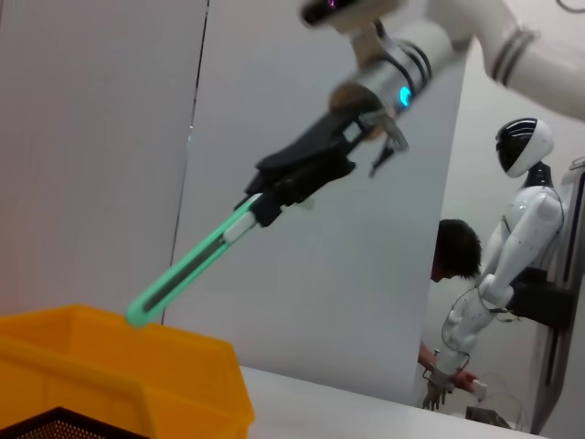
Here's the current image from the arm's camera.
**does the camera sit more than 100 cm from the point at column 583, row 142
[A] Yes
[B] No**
[A] Yes

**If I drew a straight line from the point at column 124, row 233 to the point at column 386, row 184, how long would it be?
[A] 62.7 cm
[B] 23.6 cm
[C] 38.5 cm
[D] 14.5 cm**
[C] 38.5 cm

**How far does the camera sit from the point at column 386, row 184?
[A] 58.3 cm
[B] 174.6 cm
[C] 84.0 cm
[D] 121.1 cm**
[C] 84.0 cm

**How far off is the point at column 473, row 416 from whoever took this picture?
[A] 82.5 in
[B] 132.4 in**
[A] 82.5 in

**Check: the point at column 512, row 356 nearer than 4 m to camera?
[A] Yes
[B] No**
[A] Yes

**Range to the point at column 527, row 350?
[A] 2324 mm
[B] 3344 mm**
[A] 2324 mm

